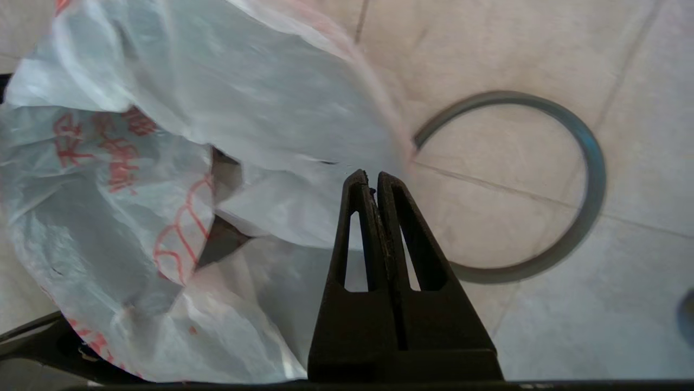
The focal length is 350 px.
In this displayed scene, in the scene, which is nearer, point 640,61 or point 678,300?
point 640,61

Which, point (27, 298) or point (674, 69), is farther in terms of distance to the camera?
point (27, 298)

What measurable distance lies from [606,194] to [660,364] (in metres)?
0.292

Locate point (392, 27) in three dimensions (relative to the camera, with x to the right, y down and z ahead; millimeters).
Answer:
(53, -196, 401)

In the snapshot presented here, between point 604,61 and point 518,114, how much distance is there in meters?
0.102

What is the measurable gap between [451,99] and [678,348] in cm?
48.9

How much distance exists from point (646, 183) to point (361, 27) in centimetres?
39.5

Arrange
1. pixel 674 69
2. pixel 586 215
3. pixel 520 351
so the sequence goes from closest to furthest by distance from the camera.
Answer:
pixel 674 69 → pixel 586 215 → pixel 520 351

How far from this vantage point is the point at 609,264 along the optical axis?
0.466 metres

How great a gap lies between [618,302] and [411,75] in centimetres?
42.8

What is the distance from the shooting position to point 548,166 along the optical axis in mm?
432

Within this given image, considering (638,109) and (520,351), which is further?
(520,351)

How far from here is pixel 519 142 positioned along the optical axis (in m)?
0.426

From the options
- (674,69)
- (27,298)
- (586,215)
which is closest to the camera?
(674,69)

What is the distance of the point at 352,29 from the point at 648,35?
321mm

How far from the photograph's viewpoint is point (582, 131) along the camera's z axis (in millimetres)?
410

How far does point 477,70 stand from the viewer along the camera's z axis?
405 mm

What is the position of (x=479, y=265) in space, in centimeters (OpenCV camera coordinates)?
(18.7, 9.7, 49.2)

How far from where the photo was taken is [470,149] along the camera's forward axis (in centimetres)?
43.8

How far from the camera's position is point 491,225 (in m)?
0.469

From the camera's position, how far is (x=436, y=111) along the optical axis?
0.428 m

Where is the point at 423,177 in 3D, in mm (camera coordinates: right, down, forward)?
(101, -26, 459)

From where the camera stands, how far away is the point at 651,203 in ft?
1.414
